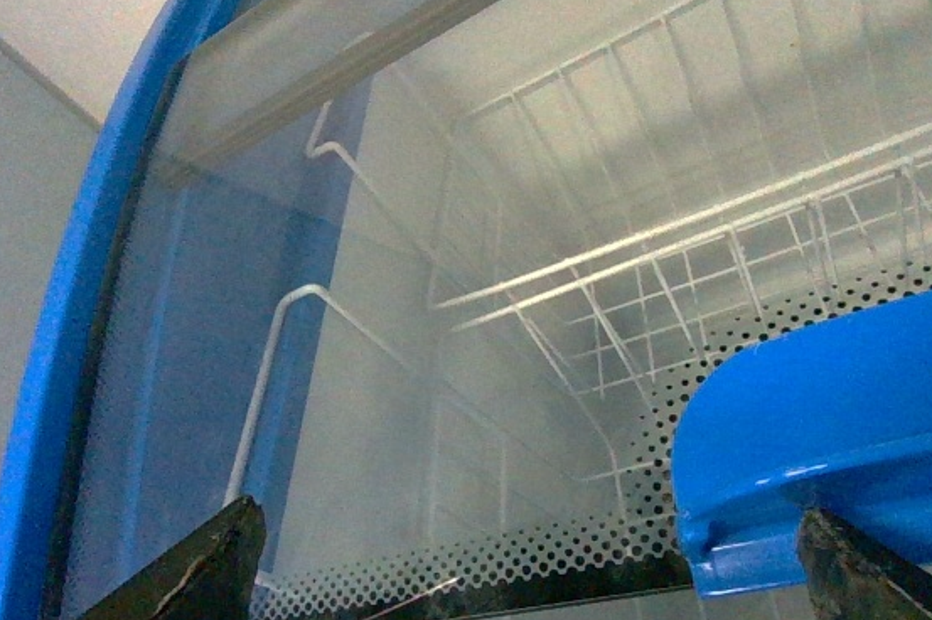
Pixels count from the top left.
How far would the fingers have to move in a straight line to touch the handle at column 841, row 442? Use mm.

That's about 45 mm.

